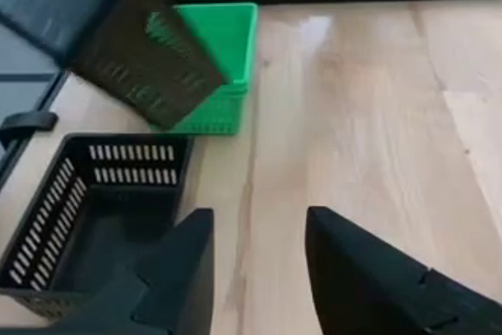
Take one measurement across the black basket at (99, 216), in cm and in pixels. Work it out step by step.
True span ≈ 15.6 cm
Edges: (47, 317), (143, 135)
Apparent span = √((143 - 47)² + (317 - 135)²) = 206 px
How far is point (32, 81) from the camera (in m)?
2.084
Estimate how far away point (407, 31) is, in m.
0.593
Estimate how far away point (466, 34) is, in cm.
57.5
